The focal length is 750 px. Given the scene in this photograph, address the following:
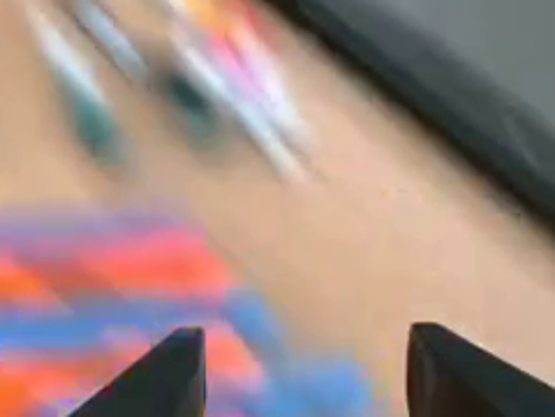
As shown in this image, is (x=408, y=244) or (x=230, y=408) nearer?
(x=230, y=408)

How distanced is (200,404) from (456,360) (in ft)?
0.106

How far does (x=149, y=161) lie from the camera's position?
33.7 cm

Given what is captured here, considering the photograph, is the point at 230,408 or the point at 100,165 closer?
the point at 230,408

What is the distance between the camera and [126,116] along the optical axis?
1.148 feet

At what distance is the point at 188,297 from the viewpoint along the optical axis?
295mm

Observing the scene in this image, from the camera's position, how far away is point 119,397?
0.079 meters

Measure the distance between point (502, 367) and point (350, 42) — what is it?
0.331m

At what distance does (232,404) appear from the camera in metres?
0.261

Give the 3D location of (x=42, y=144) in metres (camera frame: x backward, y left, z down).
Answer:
(-0.330, 0.106, -0.029)

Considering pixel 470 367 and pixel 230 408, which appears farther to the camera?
pixel 230 408

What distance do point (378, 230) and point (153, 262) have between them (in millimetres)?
103

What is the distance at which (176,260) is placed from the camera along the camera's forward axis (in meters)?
0.305

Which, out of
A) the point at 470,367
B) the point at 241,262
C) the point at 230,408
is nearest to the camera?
the point at 470,367

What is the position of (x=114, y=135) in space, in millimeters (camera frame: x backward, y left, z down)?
(-341, 76, -34)

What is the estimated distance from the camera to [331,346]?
0.971ft

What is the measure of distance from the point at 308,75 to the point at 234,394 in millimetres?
189

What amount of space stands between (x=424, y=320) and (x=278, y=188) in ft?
0.284

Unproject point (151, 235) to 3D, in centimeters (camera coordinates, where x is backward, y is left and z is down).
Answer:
(-31.1, 5.3, 1.1)

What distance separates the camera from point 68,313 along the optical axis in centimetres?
28.1

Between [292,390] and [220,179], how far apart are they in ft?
0.359

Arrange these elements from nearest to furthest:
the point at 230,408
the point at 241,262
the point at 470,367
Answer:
the point at 470,367
the point at 230,408
the point at 241,262

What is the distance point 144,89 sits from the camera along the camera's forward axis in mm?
364
